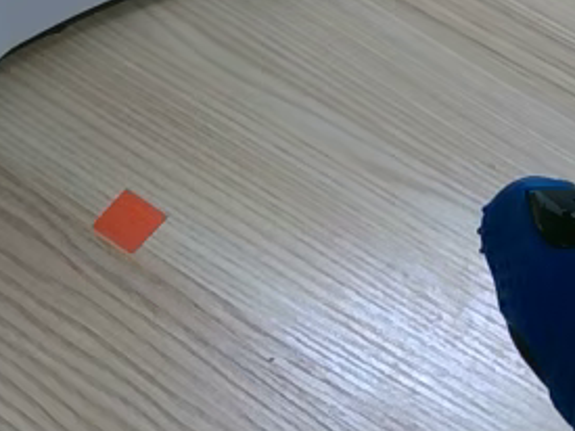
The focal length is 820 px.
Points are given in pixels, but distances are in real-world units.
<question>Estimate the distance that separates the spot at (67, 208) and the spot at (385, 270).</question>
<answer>11.7 centimetres</answer>
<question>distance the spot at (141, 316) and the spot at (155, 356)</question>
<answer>1.5 centimetres</answer>
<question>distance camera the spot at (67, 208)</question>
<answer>29.3 centimetres</answer>
